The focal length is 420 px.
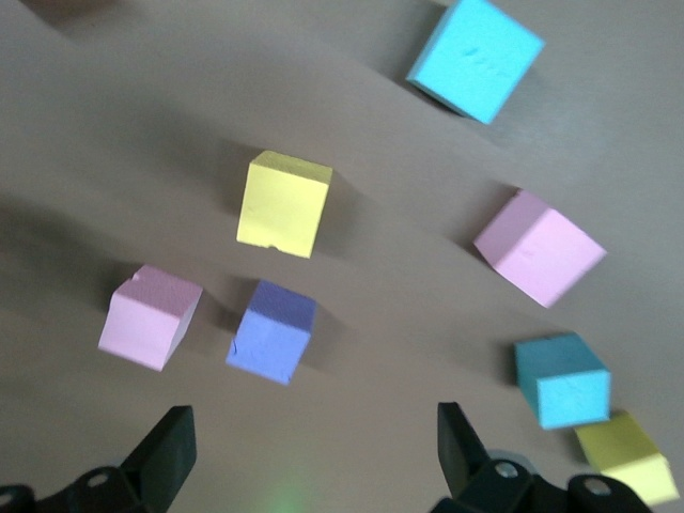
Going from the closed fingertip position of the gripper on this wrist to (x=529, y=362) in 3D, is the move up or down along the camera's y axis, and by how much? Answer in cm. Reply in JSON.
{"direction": "down", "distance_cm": 4.0}

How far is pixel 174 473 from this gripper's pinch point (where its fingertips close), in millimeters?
55

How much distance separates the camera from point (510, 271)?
32.4cm

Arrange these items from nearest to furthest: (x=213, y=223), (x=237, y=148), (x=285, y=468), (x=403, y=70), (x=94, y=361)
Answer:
(x=403, y=70)
(x=237, y=148)
(x=213, y=223)
(x=94, y=361)
(x=285, y=468)

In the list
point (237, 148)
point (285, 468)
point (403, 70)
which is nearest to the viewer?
point (403, 70)

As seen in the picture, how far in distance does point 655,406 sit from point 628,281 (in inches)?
6.53

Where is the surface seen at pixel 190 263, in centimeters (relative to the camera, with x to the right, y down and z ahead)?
(-14.7, 0.5, 39.5)

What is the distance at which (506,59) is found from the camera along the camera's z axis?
0.264 m

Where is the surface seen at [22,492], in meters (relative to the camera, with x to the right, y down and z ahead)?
(-0.076, 0.055, 0.097)

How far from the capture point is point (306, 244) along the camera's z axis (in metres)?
0.321

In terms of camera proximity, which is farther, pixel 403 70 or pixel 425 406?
pixel 425 406

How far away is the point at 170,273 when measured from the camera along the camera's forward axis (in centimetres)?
40.0

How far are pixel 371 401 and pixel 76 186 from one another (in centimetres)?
36.0

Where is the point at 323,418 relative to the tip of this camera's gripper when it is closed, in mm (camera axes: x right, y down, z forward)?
(-13, 122, 303)

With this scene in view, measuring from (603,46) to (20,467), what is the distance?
763 mm

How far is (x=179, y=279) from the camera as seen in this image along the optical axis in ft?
1.312

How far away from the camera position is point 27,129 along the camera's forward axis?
0.347 meters

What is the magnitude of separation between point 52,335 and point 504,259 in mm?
454

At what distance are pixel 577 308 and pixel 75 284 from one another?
19.50 inches

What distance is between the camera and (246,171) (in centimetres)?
35.8

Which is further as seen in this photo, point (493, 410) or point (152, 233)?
point (493, 410)

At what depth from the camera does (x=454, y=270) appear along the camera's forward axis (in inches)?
15.32

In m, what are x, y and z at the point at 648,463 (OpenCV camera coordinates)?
(0.298, 0.201, 0.402)

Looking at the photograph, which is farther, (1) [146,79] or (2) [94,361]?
(2) [94,361]

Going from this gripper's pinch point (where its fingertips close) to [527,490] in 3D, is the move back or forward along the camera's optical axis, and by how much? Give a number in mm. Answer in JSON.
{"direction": "back", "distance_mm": 67}

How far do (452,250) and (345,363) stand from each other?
0.163 meters

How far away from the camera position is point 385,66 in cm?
32.2
